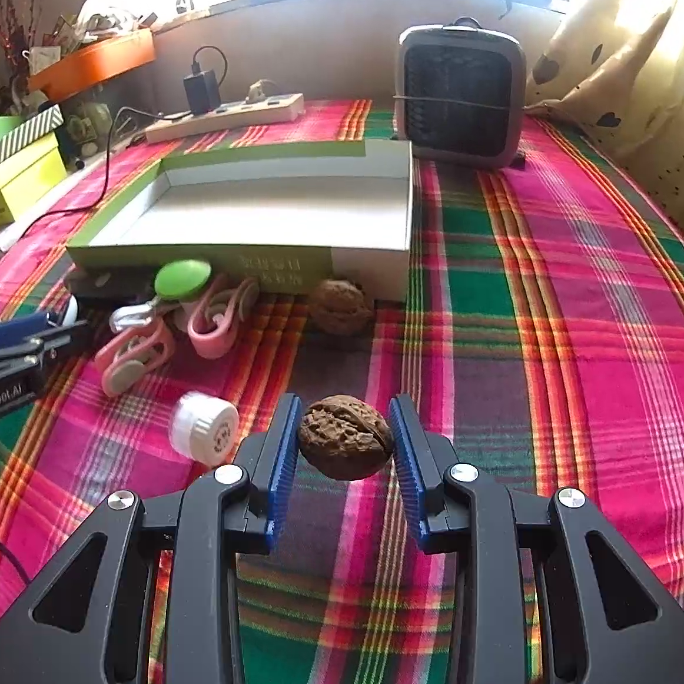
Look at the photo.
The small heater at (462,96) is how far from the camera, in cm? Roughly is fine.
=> Looks like 25 cm.
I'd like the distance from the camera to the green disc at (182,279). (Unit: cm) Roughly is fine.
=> Maybe 17 cm.
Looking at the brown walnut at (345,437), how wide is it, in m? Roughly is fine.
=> Roughly 0.03 m.
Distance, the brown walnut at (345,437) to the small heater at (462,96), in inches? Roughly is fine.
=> roughly 11 in
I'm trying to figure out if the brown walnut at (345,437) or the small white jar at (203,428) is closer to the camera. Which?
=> The brown walnut is in front.
